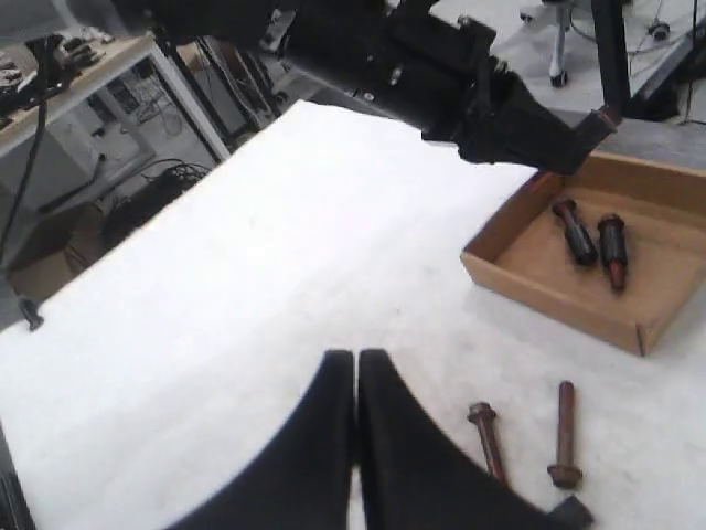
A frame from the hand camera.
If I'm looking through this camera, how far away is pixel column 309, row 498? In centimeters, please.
Approximately 6.5 cm
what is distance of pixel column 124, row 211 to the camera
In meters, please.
Approximately 2.054 m
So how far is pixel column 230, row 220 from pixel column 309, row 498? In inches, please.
Approximately 26.9 in
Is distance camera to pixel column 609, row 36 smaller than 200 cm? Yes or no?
Yes
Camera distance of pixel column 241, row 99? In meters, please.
Approximately 2.468 m
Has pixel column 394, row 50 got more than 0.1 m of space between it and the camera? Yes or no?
Yes
